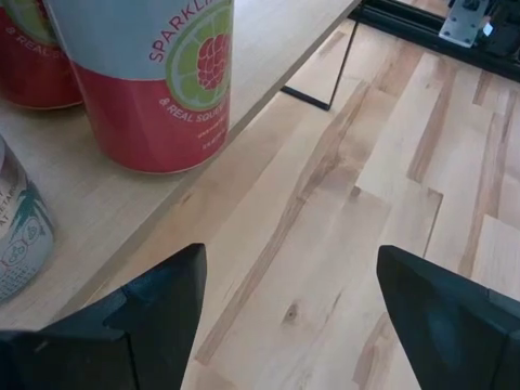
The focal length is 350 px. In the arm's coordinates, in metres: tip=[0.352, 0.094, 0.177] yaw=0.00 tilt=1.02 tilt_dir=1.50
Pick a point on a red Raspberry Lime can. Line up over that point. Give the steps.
Red Raspberry Lime can: pixel (5, 30)
Where the gripper would land: (248, 381)
Gap right in the picture: about -0.117 m
Gap up in the picture: about 0.091 m
Picture right, in the arm's axes = (cos(yaw), sin(yaw)) = (cos(0.00), sin(0.00)) = (1.000, 0.000)
Picture up, in the arm's axes = (-sin(yaw), cos(yaw)) = (0.000, 1.000)
Move = gap right * picture right + gap up * picture up = -0.117 * (1.000, 0.000) + 0.091 * (0.000, 1.000) = (-0.117, 0.091) m
Goal = tip + move = (0.352, 0.094) + (-0.117, 0.091) = (0.235, 0.185) m
Length of the move = sqrt((-0.117)^2 + 0.091^2) = 0.148 m
Lined up to begin with (within 0.02 m)? 0.148 >= 0.02, so no
